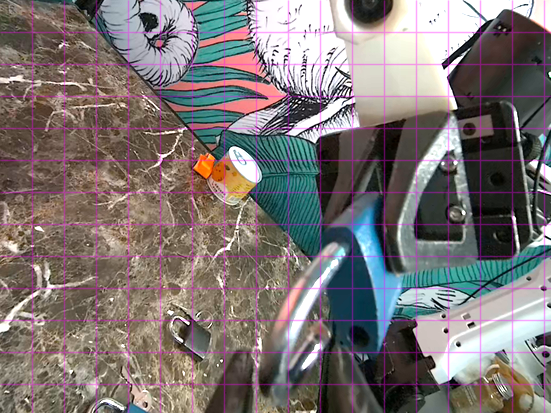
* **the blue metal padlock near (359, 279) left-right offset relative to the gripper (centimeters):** right 2
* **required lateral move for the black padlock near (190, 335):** left
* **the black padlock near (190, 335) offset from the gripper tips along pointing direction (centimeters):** 21
